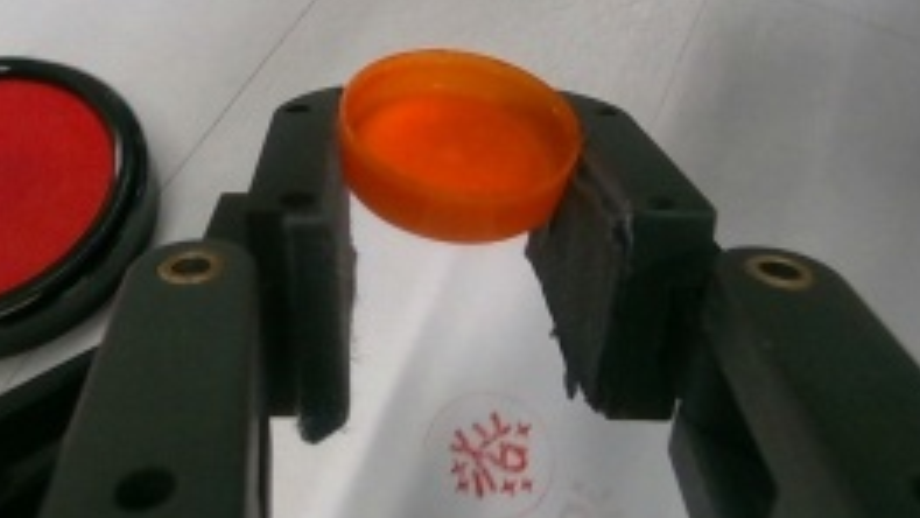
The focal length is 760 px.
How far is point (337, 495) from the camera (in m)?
0.136
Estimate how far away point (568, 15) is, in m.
0.201
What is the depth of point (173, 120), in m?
0.180
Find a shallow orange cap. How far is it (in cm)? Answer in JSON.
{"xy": [460, 134], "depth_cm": 8.1}
